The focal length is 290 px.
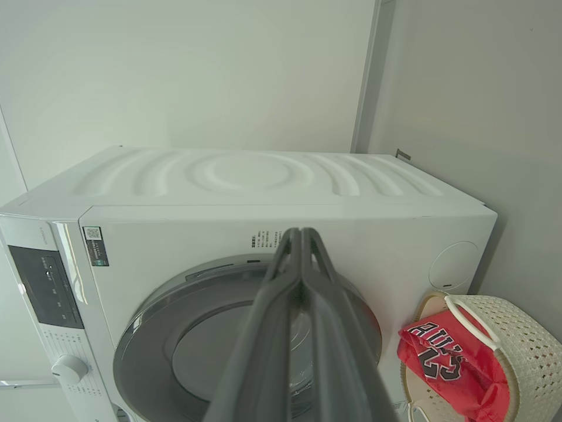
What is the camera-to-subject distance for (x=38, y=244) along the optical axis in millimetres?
287

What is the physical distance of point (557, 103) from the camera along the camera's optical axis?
0.959ft

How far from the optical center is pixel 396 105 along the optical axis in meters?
0.60

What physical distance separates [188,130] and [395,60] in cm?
47.4

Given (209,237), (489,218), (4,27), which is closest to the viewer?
(209,237)

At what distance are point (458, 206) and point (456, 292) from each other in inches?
5.18

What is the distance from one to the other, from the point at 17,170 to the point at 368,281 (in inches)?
29.11

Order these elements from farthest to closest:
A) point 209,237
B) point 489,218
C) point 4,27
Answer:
point 4,27 > point 489,218 > point 209,237

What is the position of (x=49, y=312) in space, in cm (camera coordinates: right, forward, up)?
(-26.1, 32.4, -11.4)

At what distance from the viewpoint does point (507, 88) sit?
13.85 inches

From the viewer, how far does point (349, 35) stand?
0.62m

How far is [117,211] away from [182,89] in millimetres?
407

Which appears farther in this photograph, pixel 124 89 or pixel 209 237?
pixel 124 89

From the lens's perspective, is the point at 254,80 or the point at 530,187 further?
the point at 254,80

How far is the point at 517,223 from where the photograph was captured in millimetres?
345

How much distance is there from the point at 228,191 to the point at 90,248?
15.2 centimetres

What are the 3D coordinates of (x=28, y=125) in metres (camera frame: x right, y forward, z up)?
(-0.513, 0.581, 0.174)

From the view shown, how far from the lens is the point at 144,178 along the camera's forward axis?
377mm

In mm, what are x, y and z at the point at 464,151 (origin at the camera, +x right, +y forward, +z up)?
(278, 425, 90)

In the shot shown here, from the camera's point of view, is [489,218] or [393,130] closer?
[489,218]

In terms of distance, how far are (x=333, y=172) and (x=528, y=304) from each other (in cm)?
29.8

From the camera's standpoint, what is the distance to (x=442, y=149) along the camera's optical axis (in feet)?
1.54

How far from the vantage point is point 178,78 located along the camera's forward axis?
59.7cm
